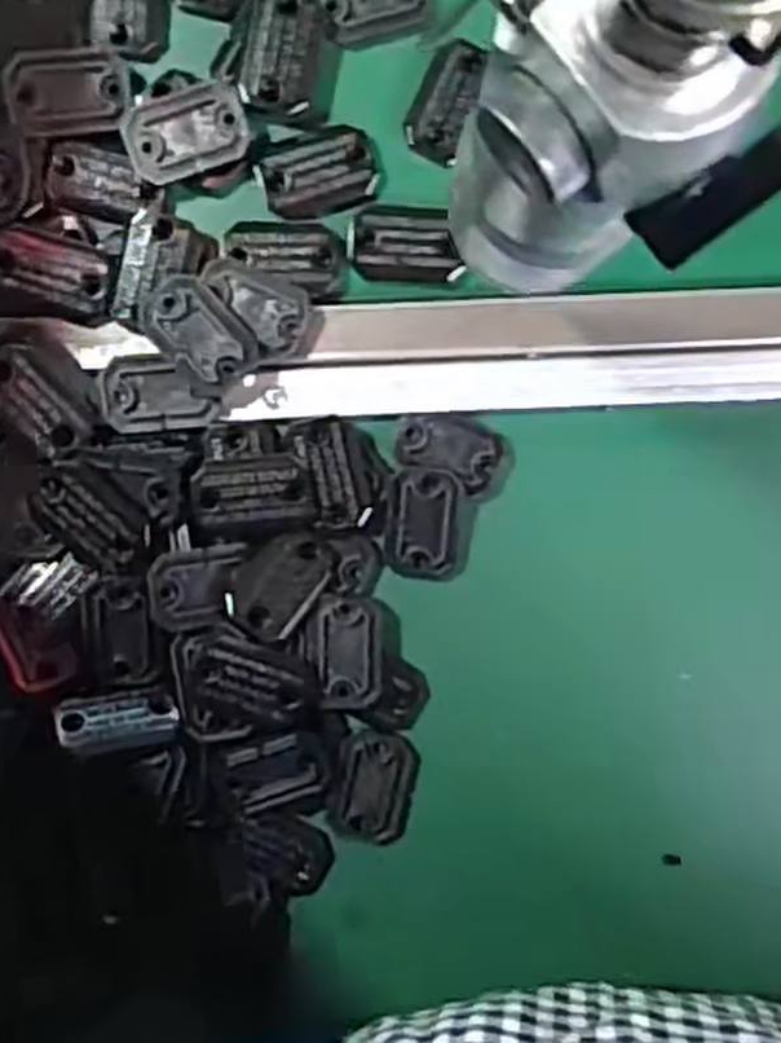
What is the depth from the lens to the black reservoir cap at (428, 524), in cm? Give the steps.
Opposite edges: (428, 469), (428, 581)
Real size across the view ≈ 4.1 cm
Apparent size = 581 - 469 = 112 px
Focal length ≈ 1020 px
Distance from the camera = focal length × real size / apparent size = 1020 × 4.1 / 112 = 37.3 cm
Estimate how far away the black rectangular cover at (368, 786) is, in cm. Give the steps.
Opposite edges: (384, 732), (362, 842)
Real size across the view ≈ 4.2 cm
Apparent size = √((384 - 362)² + (842 - 732)²) = 112 px
Distance from the camera = focal length × real size / apparent size = 1020 × 4.2 / 112 = 38.2 cm
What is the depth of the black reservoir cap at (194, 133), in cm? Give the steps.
Opposite edges: (126, 151), (245, 114)
Real size across the view ≈ 4.4 cm
Apparent size = √((245 - 126)² + (151 - 114)²) = 125 px
Distance from the camera = focal length × real size / apparent size = 1020 × 4.4 / 125 = 35.9 cm
